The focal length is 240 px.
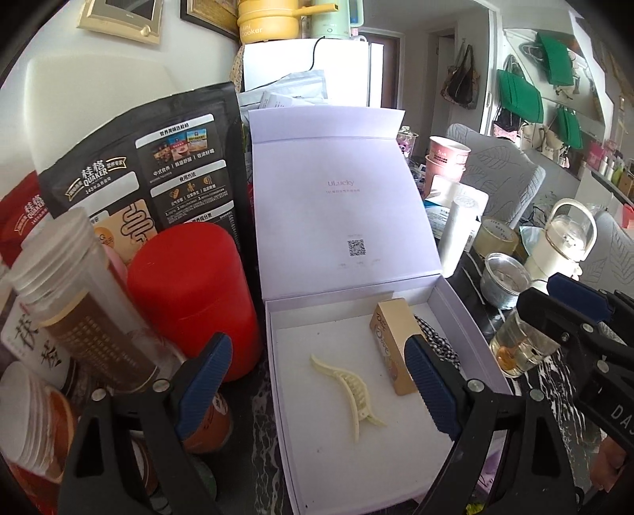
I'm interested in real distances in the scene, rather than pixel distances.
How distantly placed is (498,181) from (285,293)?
656mm

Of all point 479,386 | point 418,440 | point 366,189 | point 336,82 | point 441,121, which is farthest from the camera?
point 441,121

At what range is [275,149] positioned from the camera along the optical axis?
305mm

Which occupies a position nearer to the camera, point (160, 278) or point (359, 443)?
point (160, 278)

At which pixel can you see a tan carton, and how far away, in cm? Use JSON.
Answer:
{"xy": [390, 337], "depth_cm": 23.3}

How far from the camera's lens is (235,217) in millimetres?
267

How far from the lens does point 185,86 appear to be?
1.278 ft

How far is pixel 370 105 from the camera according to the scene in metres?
0.76

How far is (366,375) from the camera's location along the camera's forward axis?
0.24 meters

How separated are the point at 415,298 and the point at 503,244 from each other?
24.8 cm

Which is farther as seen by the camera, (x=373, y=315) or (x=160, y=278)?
(x=373, y=315)

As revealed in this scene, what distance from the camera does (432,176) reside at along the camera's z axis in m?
0.42

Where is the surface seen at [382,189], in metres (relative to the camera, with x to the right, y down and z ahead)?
(0.088, -0.105, 0.302)

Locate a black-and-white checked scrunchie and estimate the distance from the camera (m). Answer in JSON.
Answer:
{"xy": [440, 345], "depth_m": 0.238}

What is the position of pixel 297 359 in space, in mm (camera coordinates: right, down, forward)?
(-21, 102, 260)

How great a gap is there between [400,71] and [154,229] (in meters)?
3.84

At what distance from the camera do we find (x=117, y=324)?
0.09 m

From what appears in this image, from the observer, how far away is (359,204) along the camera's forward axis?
292 mm

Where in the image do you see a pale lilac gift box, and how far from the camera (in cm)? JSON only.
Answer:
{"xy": [317, 440], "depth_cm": 19.2}

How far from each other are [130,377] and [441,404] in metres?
0.16

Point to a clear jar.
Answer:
(71, 285)

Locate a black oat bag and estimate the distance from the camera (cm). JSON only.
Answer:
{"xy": [159, 166], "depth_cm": 18.8}

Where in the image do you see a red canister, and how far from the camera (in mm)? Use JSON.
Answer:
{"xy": [190, 293], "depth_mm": 151}
